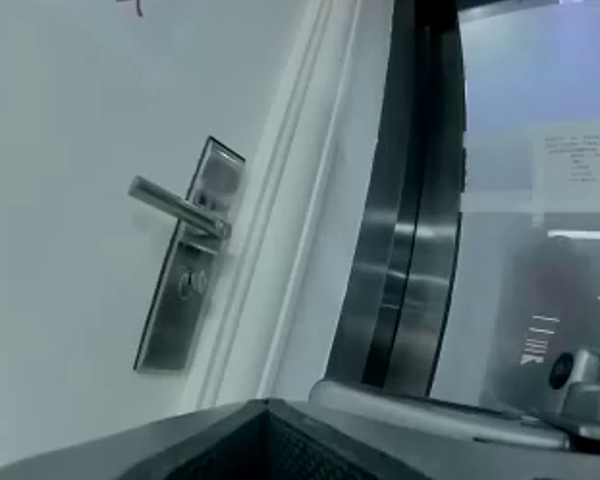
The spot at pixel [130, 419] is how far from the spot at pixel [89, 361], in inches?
Around 3.9 in, point to point.
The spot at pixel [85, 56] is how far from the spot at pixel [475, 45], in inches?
Around 43.6 in, point to point.
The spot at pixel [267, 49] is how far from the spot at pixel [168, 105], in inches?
Around 9.6 in, point to point.
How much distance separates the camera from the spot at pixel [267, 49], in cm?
I'd estimate 48.3 cm.
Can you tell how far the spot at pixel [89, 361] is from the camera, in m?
Looks like 0.264 m.
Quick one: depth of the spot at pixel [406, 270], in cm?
I'd say 66.1 cm.
